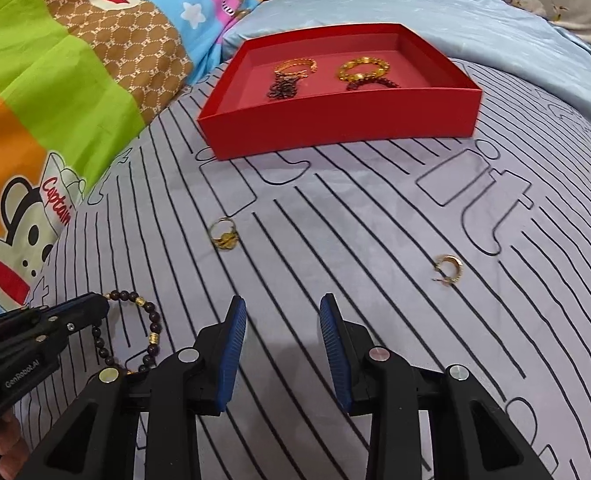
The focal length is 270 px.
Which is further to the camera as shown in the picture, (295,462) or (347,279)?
(347,279)

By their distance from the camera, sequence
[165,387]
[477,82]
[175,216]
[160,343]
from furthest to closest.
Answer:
[477,82] > [175,216] > [160,343] > [165,387]

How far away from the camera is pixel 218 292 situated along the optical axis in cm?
16.9

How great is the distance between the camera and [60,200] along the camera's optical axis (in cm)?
25.6

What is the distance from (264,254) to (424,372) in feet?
0.41

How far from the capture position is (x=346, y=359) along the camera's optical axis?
79 millimetres

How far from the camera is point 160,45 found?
12.10 inches

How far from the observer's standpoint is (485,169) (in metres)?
0.18

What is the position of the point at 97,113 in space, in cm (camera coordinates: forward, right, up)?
(27.7, -27.8, 18.1)

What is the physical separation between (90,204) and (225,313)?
24.1 cm

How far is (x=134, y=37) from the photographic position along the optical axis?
11.04 inches

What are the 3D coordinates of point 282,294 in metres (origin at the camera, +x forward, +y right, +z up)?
(0.160, -0.008, -0.032)

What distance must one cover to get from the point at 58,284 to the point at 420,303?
32.5 cm

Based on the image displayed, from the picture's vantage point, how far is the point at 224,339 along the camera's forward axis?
8.8cm

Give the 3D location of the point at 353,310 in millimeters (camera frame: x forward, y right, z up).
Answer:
(147, 33, -39)

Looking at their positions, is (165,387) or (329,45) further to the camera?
(329,45)

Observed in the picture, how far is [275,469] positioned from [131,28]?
54.3 centimetres

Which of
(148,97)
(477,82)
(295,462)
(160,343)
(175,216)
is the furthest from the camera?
(148,97)

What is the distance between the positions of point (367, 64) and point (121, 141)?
13.99 inches

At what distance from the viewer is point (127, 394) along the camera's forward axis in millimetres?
60

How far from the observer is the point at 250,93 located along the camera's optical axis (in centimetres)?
30.2

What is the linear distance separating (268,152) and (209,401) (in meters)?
0.20
